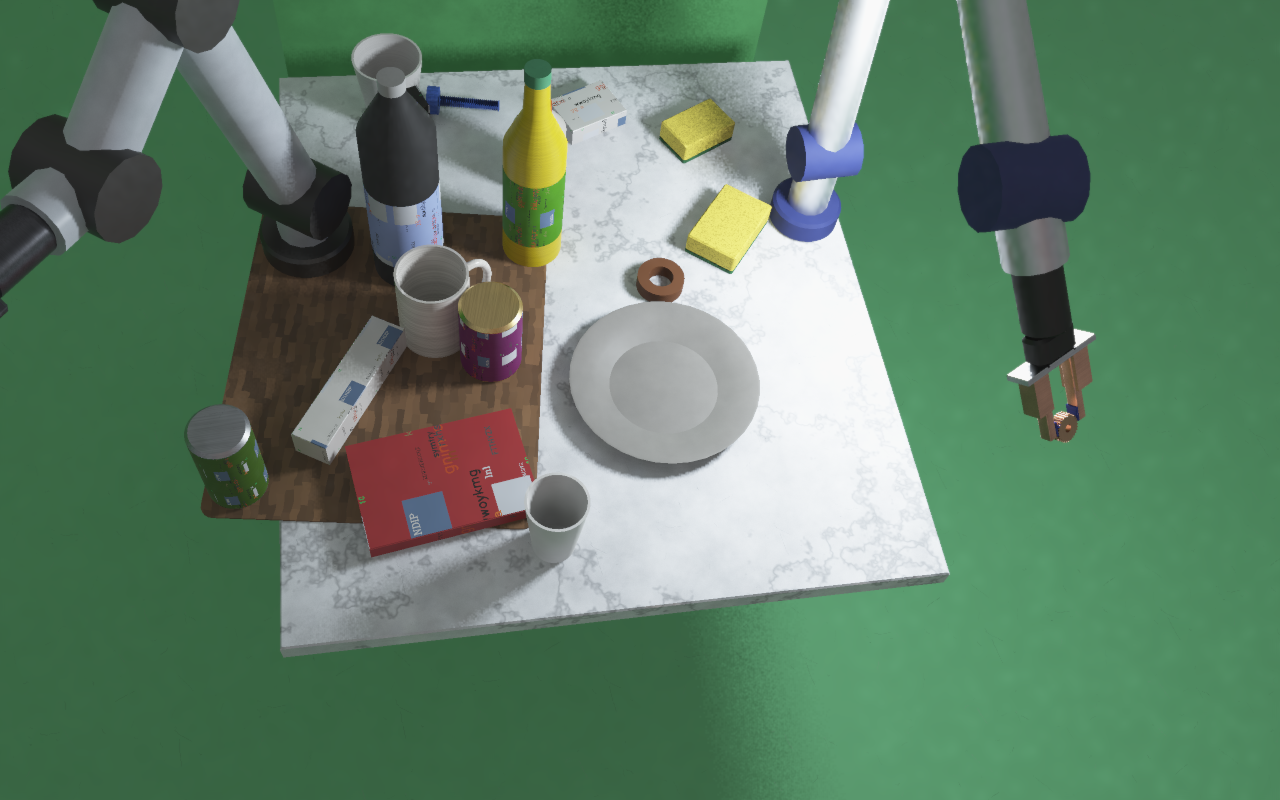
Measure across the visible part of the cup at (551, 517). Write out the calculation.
Actual size ~ 9.5 cm
Endpoints: (537, 554), (568, 474)
Apparent size = sqrt((568 - 537)**2 + (554 - 474)**2) = 86 px
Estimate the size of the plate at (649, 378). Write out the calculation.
Actual size ~ 23.3 cm
Endpoints: (570, 363), (758, 401)
Apparent size = sqrt((758 - 570)**2 + (401 - 363)**2) = 192 px
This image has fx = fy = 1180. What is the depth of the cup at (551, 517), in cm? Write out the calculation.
Distance from the camera = focal length * actual size / apparent size = 1180 * 9.5 / 86 = 130.3 cm
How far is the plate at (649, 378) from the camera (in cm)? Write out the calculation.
Distance from the camera = focal length * actual size / apparent size = 1180 * 23.3 / 192 = 143.2 cm
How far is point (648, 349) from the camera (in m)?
1.465
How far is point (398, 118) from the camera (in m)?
1.261
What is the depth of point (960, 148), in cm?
275.7
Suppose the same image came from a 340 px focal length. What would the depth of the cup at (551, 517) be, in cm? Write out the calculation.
Distance from the camera = focal length * actual size / apparent size = 340 * 9.5 / 86 = 37.6 cm
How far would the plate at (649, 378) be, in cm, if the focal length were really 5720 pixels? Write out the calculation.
Distance from the camera = focal length * actual size / apparent size = 5720 * 23.3 / 192 = 694.1 cm
